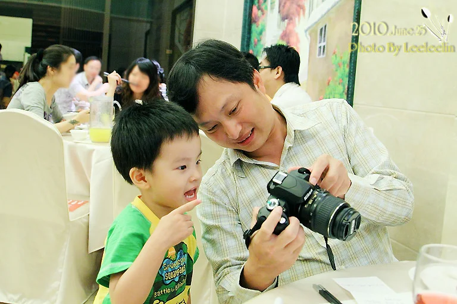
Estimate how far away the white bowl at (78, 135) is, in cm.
255.1
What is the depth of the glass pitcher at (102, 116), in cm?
252.1
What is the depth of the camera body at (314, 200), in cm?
80.4
